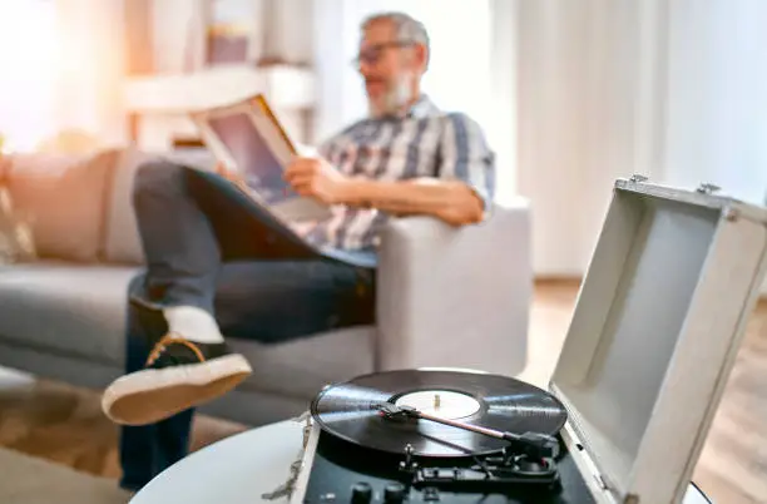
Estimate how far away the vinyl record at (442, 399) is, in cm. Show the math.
Endpoints: (310, 413), (566, 413)
Real size: about 24.3 cm
Apparent size = 566 - 310 = 256 px
Focal length: about 840 px
Distance from the camera = focal length * real size / apparent size = 840 * 24.3 / 256 = 79.7 cm
